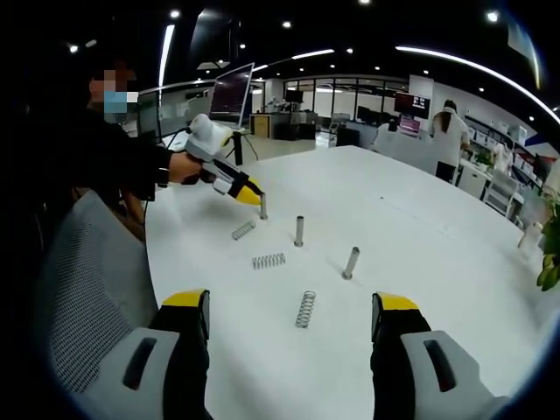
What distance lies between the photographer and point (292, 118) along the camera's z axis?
483.0 centimetres

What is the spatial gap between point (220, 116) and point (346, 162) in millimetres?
582

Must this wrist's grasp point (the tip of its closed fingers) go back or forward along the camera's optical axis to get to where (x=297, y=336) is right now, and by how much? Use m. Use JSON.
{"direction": "forward", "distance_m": 0.063}

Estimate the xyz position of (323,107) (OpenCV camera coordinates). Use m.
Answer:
(1.210, -3.668, 5.538)

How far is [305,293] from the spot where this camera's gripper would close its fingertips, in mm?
129

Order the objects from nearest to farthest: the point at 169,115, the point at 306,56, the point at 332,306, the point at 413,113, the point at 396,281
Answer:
the point at 332,306, the point at 396,281, the point at 413,113, the point at 306,56, the point at 169,115

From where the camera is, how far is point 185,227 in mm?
361

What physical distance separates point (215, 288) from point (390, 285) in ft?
0.89

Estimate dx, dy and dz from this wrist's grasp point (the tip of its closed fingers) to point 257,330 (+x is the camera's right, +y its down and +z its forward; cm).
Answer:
(-4.1, 8.2, 6.8)

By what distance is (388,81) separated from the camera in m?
4.12

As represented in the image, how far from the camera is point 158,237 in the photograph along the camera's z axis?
1.069 ft

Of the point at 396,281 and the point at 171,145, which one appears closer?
the point at 396,281

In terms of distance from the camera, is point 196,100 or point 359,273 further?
point 196,100

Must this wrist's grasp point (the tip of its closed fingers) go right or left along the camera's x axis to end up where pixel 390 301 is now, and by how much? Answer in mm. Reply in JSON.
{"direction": "right", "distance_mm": 57}

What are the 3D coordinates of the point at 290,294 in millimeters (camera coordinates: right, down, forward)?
(3, 113, 242)

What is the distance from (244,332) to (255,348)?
2.7cm

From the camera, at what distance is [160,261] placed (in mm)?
272

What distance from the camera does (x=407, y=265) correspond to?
0.28m

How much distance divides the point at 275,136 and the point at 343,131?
1.87 metres

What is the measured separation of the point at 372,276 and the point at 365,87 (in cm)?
653.2

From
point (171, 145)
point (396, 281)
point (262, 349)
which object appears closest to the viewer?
point (262, 349)

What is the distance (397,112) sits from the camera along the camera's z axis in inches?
96.17

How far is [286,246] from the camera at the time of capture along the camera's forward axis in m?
0.33

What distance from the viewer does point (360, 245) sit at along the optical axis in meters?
0.33

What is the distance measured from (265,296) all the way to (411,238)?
32.9 cm

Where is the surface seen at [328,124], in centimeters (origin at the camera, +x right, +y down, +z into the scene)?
(134.1, -295.7, 554.0)

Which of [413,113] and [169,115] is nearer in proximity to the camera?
[413,113]
